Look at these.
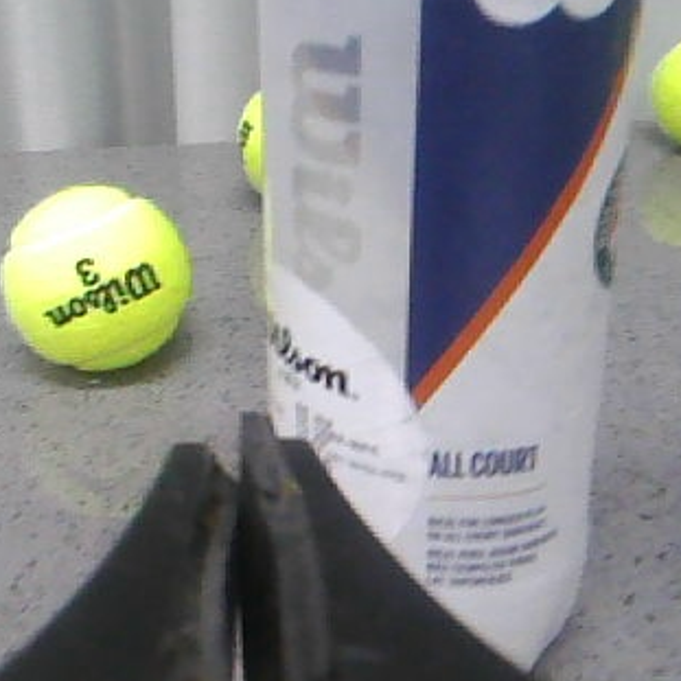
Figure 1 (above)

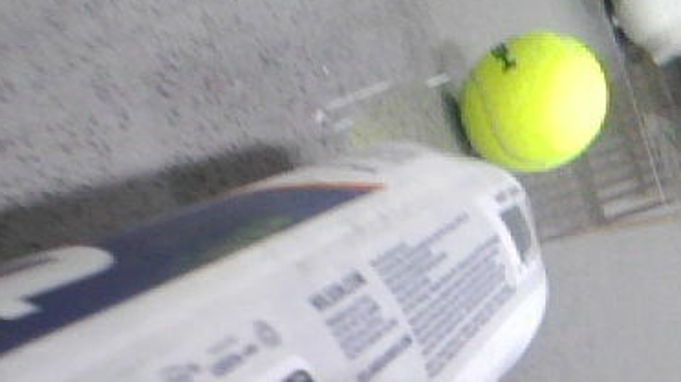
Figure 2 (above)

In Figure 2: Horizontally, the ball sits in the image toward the right.
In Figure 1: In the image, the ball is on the left.
